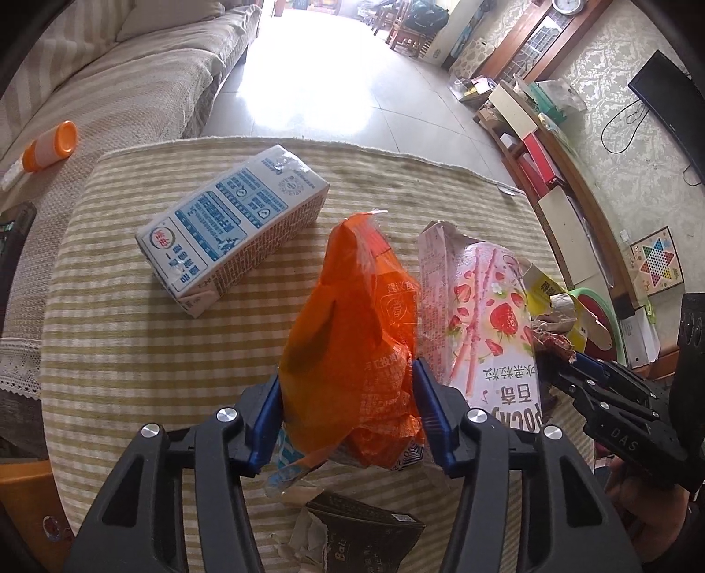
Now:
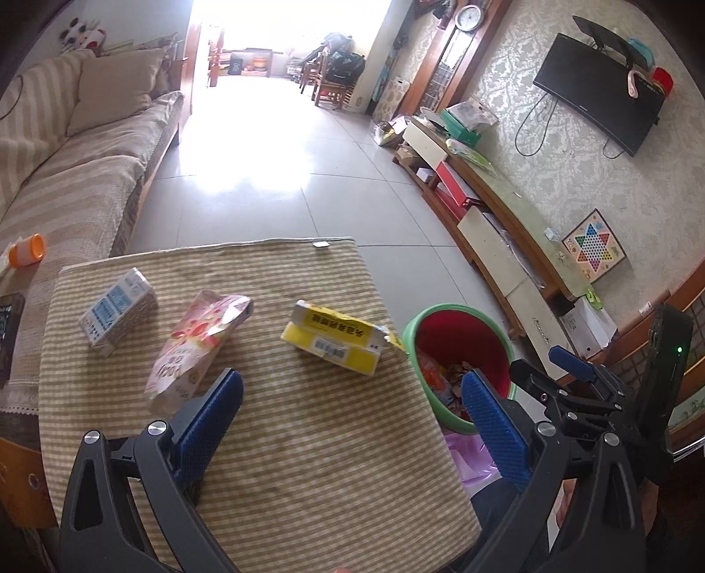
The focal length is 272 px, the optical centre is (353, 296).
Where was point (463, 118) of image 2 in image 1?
[552, 96]
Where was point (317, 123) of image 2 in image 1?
[391, 64]
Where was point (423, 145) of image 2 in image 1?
[512, 112]
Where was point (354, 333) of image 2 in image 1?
hidden
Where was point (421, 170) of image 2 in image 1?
[506, 136]
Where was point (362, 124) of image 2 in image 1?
[438, 76]
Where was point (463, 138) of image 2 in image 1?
[550, 115]
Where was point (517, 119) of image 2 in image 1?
[606, 113]
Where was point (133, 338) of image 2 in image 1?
[265, 280]
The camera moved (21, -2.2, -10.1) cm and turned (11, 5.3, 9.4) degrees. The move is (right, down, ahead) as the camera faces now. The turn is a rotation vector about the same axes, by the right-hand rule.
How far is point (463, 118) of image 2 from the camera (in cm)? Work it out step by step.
Same point in image 1: (552, 96)
Lens distortion: too large to triangulate
Depth by eye ≈ 147.8 cm
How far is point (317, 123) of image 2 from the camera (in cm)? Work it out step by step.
Same point in image 1: (391, 64)
Lens distortion: too large to triangulate
Depth by eye ≈ 201.1 cm
